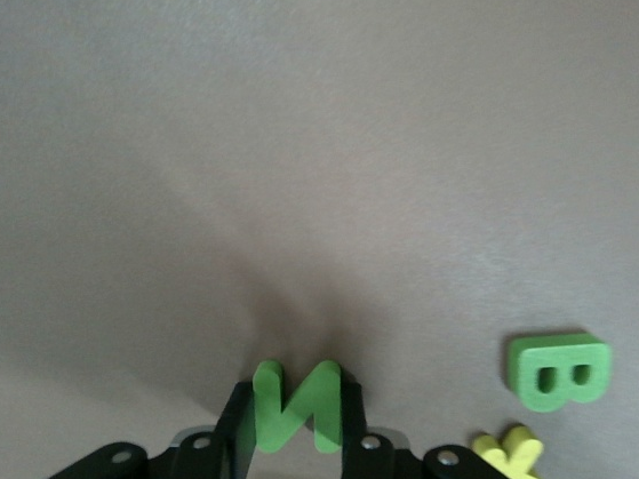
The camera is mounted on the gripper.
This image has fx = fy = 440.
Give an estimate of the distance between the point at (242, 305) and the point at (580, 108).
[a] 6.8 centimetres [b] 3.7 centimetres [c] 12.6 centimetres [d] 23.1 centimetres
c
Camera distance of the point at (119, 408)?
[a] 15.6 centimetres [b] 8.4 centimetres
a
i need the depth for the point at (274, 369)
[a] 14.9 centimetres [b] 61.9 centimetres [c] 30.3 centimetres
a
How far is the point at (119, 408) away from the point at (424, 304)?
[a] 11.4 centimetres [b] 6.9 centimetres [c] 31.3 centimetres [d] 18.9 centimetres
a
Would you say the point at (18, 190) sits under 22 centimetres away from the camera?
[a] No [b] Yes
b
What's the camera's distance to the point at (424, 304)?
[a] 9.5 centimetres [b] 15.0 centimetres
b
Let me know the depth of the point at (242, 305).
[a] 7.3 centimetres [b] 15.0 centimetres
b
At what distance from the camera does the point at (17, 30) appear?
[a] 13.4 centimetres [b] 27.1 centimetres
a
